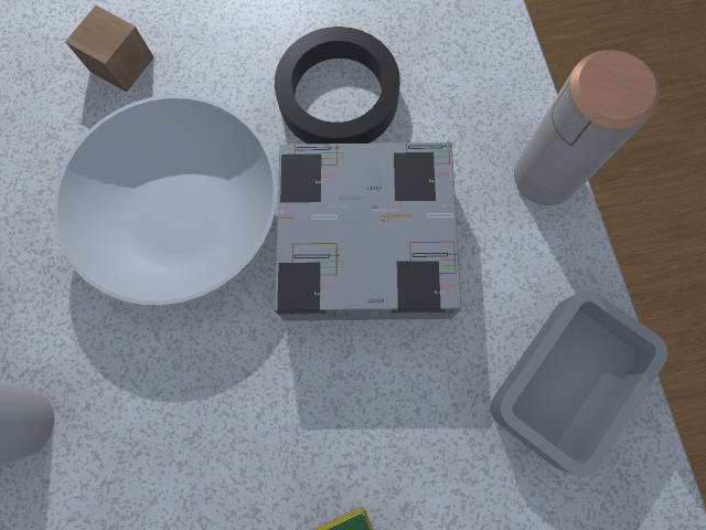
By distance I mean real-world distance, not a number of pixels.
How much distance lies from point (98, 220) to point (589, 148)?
364 mm

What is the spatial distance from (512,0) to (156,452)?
1.588 ft

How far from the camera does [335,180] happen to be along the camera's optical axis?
1.306 feet

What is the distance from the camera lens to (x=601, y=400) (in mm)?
398

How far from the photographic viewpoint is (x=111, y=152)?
43.7 cm

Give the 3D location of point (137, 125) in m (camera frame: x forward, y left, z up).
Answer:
(0.437, 0.173, 0.112)

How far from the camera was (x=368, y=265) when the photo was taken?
0.38 meters

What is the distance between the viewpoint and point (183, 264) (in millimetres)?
430

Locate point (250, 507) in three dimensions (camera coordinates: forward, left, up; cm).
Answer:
(38.8, 7.3, -17.3)

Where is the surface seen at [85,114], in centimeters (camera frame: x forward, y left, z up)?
(47.0, 23.1, 13.0)

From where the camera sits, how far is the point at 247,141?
428 millimetres

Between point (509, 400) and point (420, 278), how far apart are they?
103 millimetres

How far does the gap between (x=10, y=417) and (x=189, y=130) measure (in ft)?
0.80

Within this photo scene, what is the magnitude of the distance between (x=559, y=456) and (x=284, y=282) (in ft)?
0.73

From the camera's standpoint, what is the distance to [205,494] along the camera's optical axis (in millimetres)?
391

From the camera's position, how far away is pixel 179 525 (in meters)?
0.39

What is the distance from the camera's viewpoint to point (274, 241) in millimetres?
438
